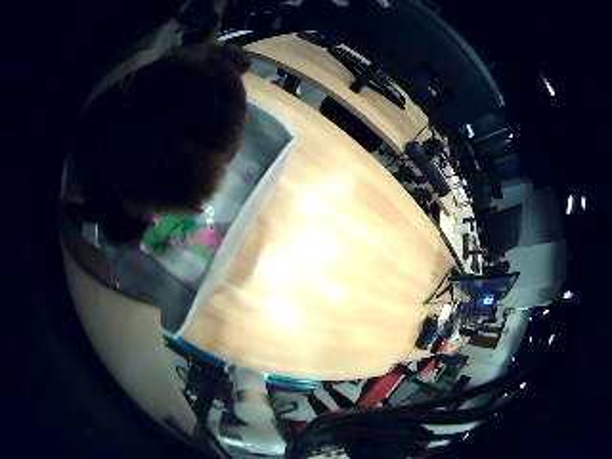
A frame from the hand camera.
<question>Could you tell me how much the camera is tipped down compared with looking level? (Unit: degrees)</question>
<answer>73</answer>
